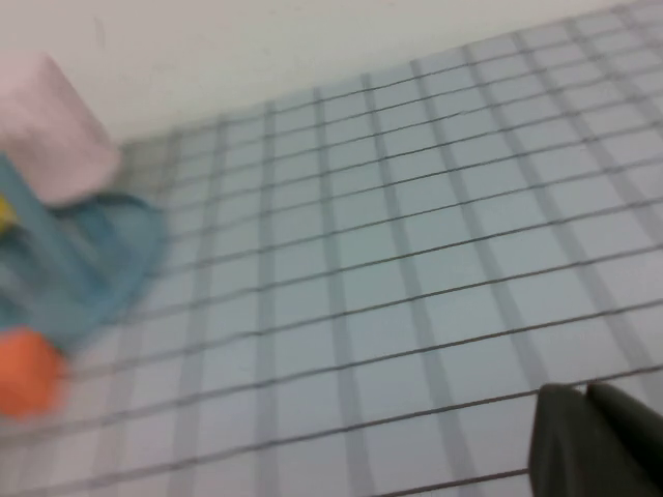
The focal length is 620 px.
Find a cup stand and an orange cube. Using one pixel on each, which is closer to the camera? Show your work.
Cup stand: pixel (77, 258), depth ≈ 42.0 cm
Orange cube: pixel (27, 371), depth ≈ 36.5 cm
Depths: 36.5 < 42.0
Closer to the camera: orange cube
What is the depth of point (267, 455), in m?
0.319
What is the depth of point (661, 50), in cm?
49.7
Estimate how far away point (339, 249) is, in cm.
41.2
